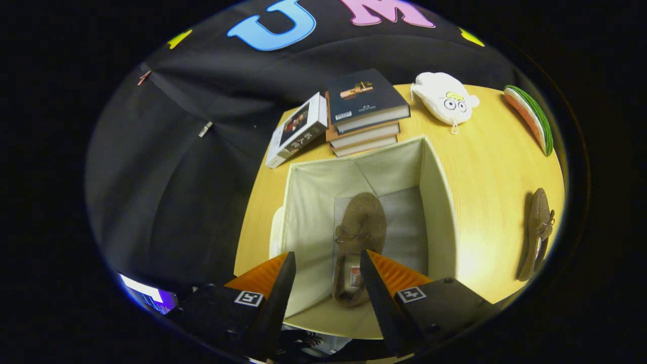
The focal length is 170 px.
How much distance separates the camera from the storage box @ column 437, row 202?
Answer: 17.1 centimeters
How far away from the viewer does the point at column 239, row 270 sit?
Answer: 44.6 centimeters
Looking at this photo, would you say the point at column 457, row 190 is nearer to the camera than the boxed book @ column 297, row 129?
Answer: Yes
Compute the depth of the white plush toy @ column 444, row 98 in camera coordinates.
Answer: 25.7 centimeters
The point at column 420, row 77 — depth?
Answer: 29.5 centimeters
